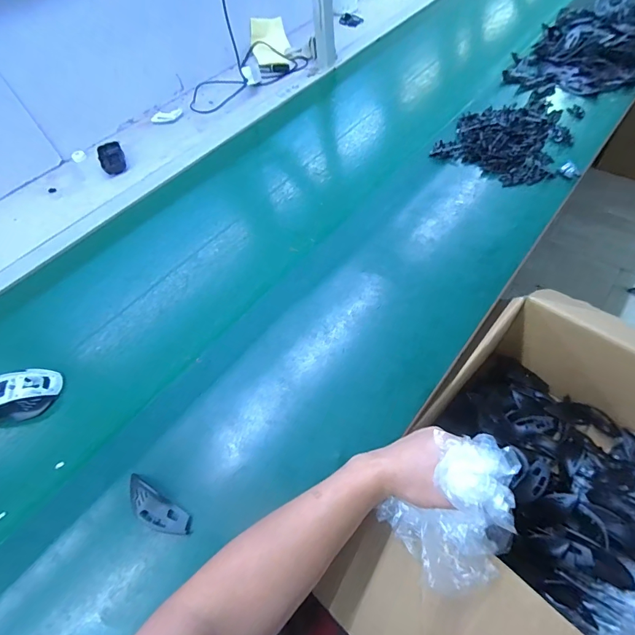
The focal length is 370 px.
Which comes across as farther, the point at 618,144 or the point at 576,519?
the point at 618,144

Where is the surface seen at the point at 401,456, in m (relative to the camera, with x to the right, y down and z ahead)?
(0.094, 0.155, 0.408)

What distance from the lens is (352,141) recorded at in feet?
2.75

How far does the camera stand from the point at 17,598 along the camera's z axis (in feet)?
1.33

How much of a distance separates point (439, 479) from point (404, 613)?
7.09 inches

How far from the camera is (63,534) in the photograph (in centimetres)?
43.7

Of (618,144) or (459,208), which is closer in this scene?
(459,208)

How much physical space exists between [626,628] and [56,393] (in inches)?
33.39

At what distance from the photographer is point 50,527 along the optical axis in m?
0.45

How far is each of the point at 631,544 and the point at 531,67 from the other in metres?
1.01

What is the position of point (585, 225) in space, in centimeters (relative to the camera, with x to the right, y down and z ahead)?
(107.9, -37.0, 147.3)

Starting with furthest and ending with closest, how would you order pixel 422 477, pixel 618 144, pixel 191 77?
pixel 618 144
pixel 191 77
pixel 422 477

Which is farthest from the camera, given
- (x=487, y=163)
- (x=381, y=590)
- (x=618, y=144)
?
(x=618, y=144)

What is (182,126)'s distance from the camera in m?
0.92

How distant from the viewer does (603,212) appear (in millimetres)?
1514

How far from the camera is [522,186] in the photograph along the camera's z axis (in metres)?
0.69

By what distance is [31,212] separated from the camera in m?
0.81

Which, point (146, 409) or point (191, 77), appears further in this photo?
point (191, 77)

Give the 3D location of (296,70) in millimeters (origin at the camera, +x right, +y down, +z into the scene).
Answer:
(-59, -690, 1021)

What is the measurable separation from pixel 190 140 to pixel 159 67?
28.0 centimetres

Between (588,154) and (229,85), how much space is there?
2.905ft

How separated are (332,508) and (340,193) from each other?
0.57 meters

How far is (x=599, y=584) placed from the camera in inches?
20.22
